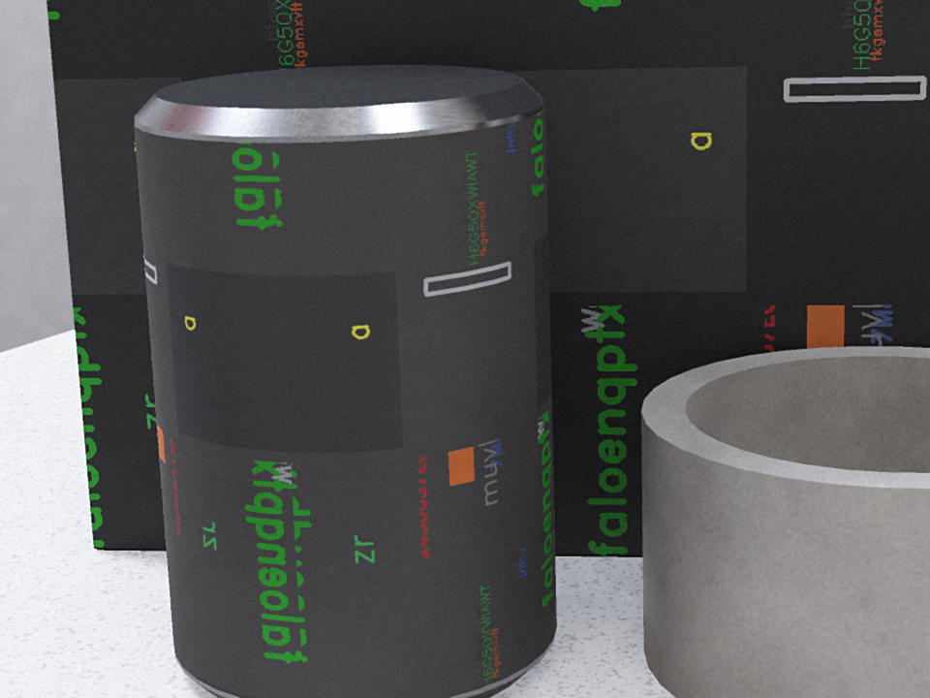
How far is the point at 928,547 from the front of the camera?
1.021 feet

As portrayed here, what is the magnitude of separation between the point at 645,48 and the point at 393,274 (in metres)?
0.099

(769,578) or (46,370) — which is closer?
(769,578)

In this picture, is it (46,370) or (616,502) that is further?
(46,370)

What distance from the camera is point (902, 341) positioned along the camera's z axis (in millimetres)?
397

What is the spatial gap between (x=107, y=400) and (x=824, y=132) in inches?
6.52

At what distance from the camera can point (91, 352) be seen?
42.0 cm

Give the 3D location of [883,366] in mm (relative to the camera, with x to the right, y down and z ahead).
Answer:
(85, 4, 390)

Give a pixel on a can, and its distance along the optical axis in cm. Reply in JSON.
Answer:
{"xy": [352, 378], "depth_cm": 32.1}

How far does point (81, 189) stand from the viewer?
16.18 inches

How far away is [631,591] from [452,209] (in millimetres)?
114

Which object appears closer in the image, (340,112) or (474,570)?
(340,112)

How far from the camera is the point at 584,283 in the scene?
40.3 centimetres

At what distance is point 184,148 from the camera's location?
32.0 centimetres

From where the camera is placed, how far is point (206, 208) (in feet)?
1.050

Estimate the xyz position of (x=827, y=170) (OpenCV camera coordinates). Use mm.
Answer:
(74, -36, 390)

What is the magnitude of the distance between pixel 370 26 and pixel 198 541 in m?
0.118

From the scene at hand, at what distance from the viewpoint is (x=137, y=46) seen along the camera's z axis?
402mm
